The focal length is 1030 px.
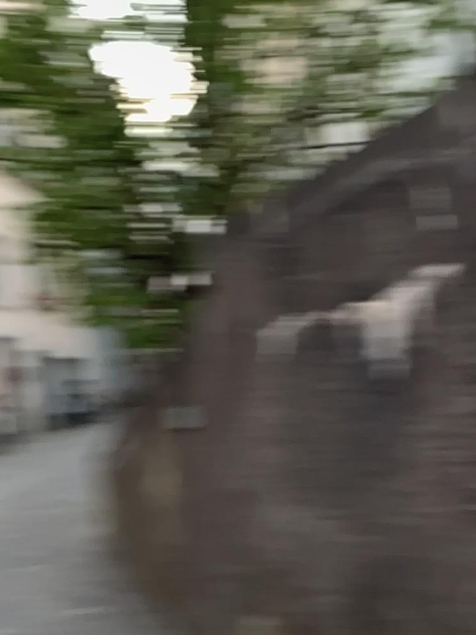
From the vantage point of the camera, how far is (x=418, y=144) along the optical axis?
3348 mm

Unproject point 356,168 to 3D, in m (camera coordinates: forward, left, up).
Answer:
(3.66, -0.41, 0.52)

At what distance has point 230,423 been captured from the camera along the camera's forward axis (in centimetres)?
442

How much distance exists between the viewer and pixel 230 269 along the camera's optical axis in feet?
14.6

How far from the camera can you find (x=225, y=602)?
452 cm

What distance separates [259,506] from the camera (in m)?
4.21

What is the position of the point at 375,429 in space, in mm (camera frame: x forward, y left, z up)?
(3536, -471, -381)

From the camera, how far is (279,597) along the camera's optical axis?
406cm

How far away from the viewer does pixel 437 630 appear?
3197 millimetres

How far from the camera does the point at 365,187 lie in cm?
361

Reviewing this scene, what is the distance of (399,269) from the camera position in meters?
3.44

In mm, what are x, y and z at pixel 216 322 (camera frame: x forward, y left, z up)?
(4542, 96, -23)
